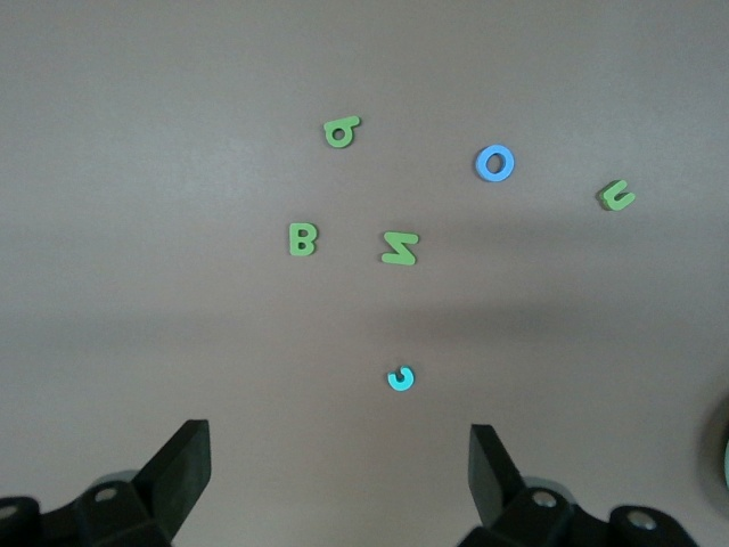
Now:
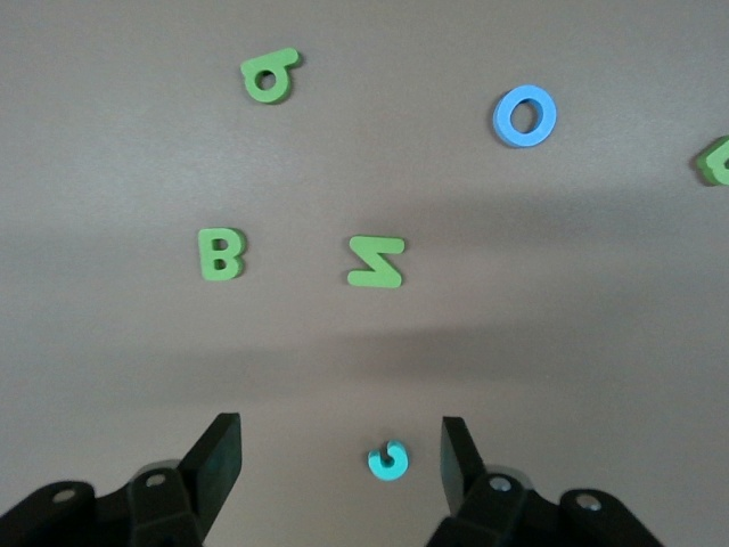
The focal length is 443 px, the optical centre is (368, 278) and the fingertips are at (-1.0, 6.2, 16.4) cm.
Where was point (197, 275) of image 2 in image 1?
[286, 252]
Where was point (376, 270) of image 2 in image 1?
[400, 253]
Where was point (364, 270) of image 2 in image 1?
[392, 253]
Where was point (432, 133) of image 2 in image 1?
[438, 171]
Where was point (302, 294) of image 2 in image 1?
[351, 267]
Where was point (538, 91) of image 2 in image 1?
[503, 149]
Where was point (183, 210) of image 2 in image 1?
[279, 210]
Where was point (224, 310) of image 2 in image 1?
[301, 275]
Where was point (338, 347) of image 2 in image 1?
[372, 301]
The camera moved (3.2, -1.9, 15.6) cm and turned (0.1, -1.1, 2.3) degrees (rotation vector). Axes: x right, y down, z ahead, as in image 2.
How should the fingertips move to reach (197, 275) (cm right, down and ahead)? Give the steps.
In image 1: (286, 252)
Lens distortion: small
With the camera's turn undone = (286, 252) rotated by (-0.1, 1.1, -2.3) degrees = (294, 256)
Disparity in x = 294 - 197 = 97 px
Pixels from centre = 294 - 368 = -74 px
Depth = (focal length × move right - pixels from centre × move ahead) / disparity = (443 × 3.2 - (-74) × 15.6) / 97 = (1417.6 - (-1154.4)) / 97 = 2572 / 97 = 26.5 cm
Right of the camera = (x - centre x) × depth / focal length = (197 - 368) × 26.5 / 443 = -10.2 cm
Down from the camera = (y - centre y) × depth / focal length = (275 - 278) × 26.5 / 443 = -0.2 cm
From the fingertips = (right, down, depth) - fingertips = (-10.2, -0.2, 26.5) - (-1.0, 6.2, 16.4) = (-9.2, -6.4, 10.1) cm
Between the fingers? no
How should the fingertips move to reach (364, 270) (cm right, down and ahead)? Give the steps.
In image 1: (392, 253)
Lens distortion: small
With the camera's turn undone = (392, 253) rotated by (-0.1, 1.1, -2.3) degrees = (400, 253)
Disparity in x = 400 - 364 = 36 px
Pixels from centre = 400 - 368 = 32 px
Depth = (focal length × move right - pixels from centre × move ahead) / disparity = (443 × 3.2 - 32 × 15.6) / 36 = (1417.6 - 499.2) / 36 = 918.4 / 36 = 25.5 cm
Right of the camera = (x - centre x) × depth / focal length = (364 - 368) × 25.5 / 443 = -0.2 cm
Down from the camera = (y - centre y) × depth / focal length = (270 - 278) × 25.5 / 443 = -0.5 cm
From the fingertips = (right, down, depth) - fingertips = (-0.2, -0.5, 25.5) - (-1.0, 6.2, 16.4) = (0.8, -6.7, 9.1) cm
Between the fingers? no
